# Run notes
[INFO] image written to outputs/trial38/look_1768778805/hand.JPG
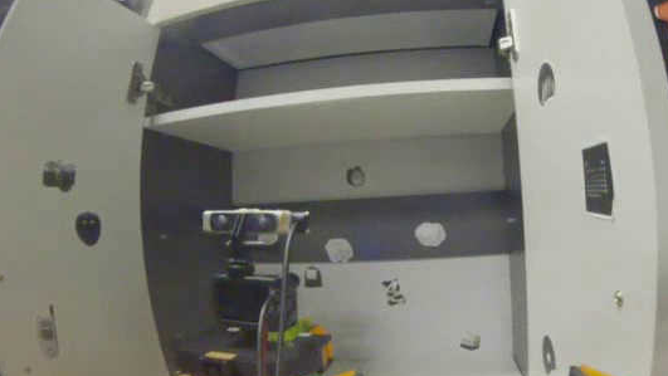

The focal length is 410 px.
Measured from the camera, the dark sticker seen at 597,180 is eighteen centimetres away.
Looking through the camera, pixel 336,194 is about seventy-two centimetres away.
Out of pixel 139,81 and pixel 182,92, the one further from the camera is pixel 182,92.
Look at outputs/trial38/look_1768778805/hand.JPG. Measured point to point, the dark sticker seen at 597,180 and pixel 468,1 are forty-two centimetres apart.
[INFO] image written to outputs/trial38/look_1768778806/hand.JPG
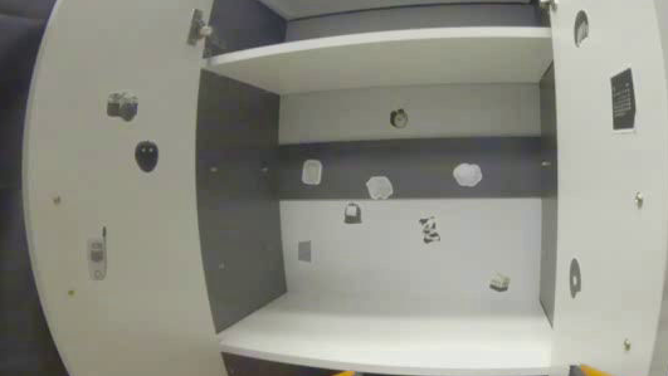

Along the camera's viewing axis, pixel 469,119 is sixty-nine centimetres out.
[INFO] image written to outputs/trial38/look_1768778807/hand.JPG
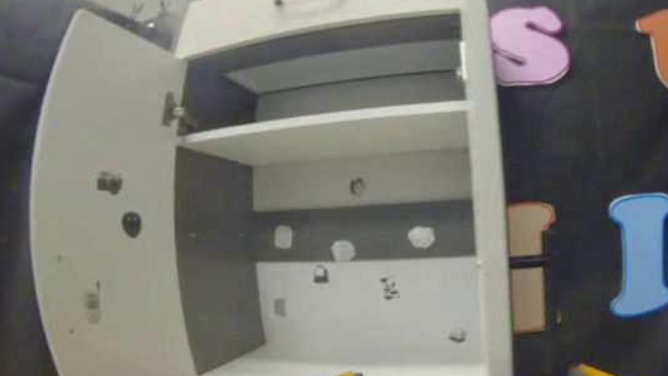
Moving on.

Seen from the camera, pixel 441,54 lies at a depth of sixty-nine centimetres.
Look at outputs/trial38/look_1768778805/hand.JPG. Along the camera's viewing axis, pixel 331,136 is sixty-six centimetres out.
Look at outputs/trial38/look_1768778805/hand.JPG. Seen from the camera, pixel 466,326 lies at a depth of sixty-four centimetres.
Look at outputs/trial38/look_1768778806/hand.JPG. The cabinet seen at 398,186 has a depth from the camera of seventy-four centimetres.
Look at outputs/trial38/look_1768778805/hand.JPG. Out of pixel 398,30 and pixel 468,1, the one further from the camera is pixel 398,30.
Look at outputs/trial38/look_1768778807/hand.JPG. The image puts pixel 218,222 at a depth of seventy-six centimetres.
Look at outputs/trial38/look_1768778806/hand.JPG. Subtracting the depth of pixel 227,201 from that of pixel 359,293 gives fourteen centimetres.
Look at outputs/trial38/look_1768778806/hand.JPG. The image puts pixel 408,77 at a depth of sixty-five centimetres.
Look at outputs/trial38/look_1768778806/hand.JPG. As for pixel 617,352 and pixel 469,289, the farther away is pixel 469,289.
